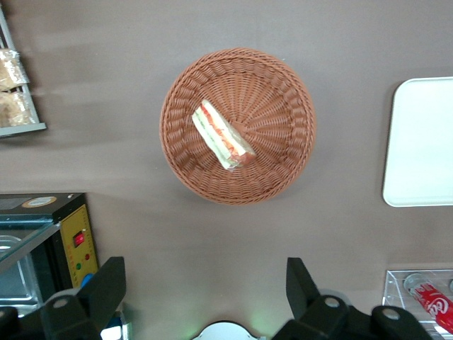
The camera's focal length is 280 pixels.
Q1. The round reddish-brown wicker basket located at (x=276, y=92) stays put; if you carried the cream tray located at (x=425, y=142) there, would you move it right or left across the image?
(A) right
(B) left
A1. B

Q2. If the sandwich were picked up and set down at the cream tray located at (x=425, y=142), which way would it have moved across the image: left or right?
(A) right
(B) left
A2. A

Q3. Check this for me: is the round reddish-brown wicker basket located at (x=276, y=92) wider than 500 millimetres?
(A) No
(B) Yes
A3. A

